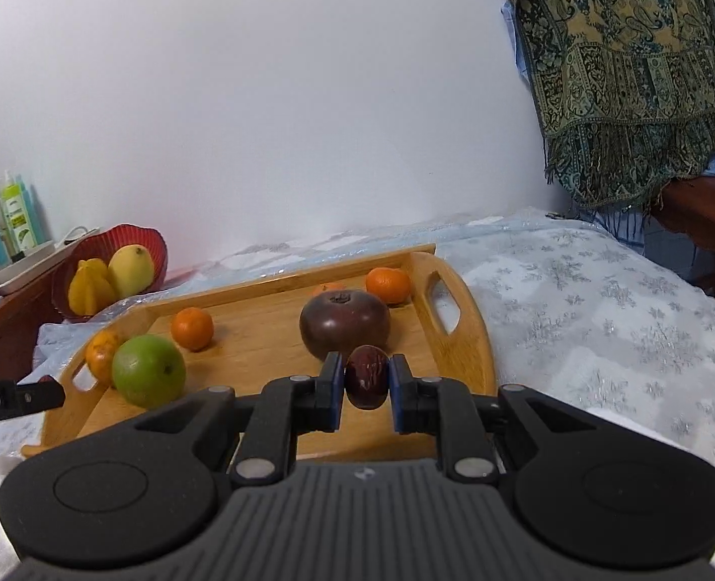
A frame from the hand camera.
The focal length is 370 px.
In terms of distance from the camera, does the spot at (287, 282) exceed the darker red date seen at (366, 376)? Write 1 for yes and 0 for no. 1
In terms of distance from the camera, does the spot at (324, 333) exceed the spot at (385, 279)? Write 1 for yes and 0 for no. 0
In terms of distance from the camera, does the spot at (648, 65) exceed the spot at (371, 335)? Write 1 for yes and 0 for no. 1
